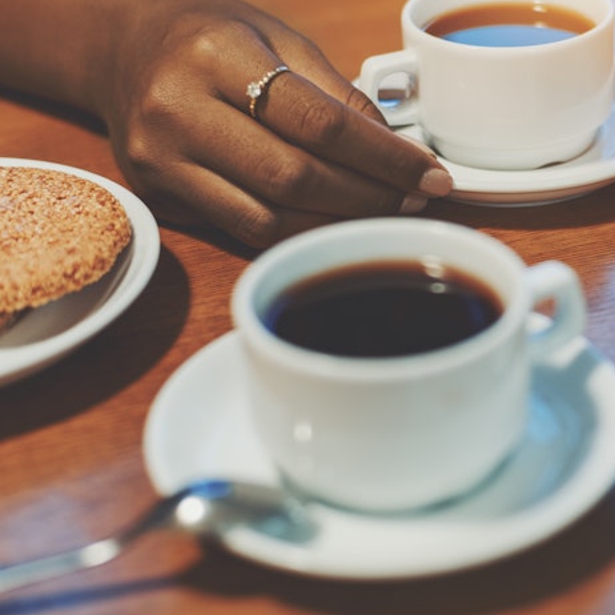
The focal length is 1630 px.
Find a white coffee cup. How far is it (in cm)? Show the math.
Pixel: (410, 393)
Edge pixels: (253, 419), (583, 305)
Size in pixels = sqrt((583 - 253)^2 + (419 - 305)^2) = 349 px
Real size: about 10.2 cm
Distance = focal length * real size / size in pixels = 1630 * 10.2 / 349 = 47.6 cm
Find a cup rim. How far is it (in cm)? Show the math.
Pixel: (374, 364)
Edge pixels: (230, 305), (526, 297)
Size in pixels = sqrt((526 - 230)^2 + (305 - 297)^2) = 296 px
Real size: about 8.6 cm
Distance = focal length * real size / size in pixels = 1630 * 8.6 / 296 = 47.4 cm
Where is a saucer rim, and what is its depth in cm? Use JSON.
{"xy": [394, 530], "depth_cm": 48.1}
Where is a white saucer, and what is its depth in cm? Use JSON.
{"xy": [408, 541], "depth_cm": 47.7}
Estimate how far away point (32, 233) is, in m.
0.592
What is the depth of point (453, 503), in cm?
49.3
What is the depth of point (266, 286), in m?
0.495
